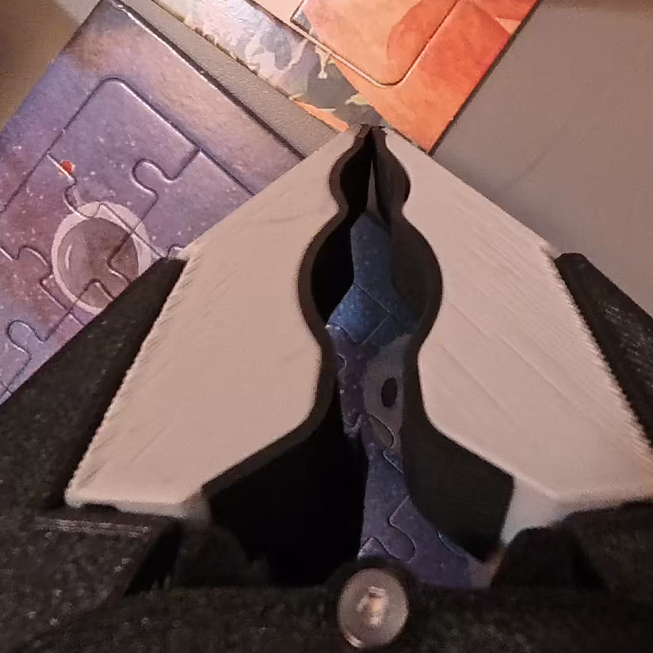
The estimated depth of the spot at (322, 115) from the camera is 15.2cm.
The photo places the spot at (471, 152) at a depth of 14.7cm.
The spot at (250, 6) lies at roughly 14.9cm from the camera.
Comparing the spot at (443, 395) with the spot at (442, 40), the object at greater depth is the spot at (442, 40).
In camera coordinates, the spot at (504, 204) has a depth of 14.7cm.
